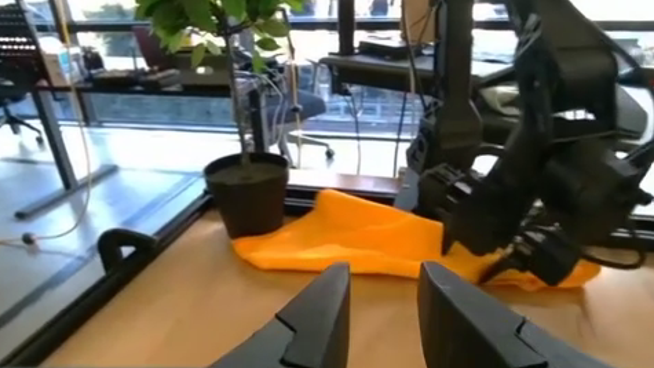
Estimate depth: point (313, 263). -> 56.4 centimetres.
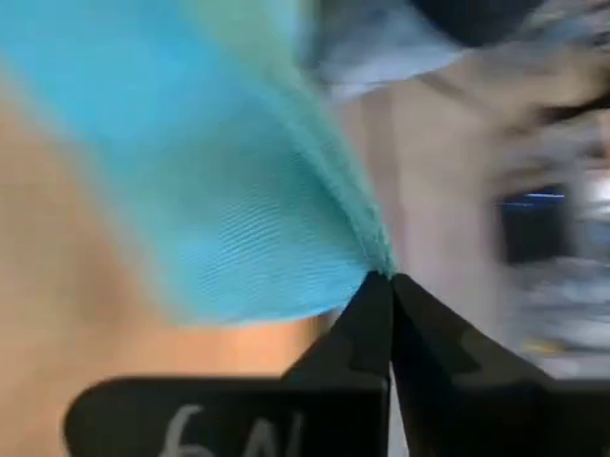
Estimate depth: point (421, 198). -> 227.3 centimetres.
